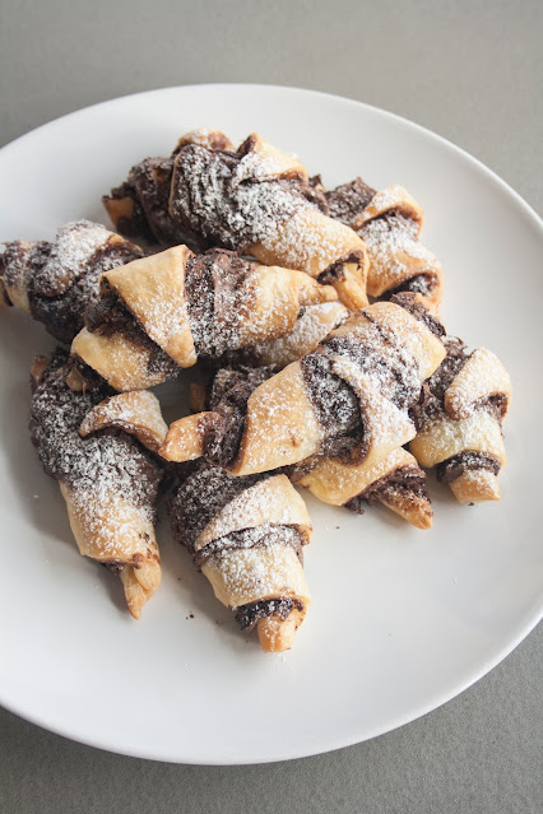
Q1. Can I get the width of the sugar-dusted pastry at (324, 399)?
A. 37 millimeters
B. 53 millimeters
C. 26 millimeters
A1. A

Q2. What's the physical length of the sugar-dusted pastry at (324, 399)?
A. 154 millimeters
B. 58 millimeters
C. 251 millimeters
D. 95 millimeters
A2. D

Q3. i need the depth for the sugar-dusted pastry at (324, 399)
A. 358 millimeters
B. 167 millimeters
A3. A

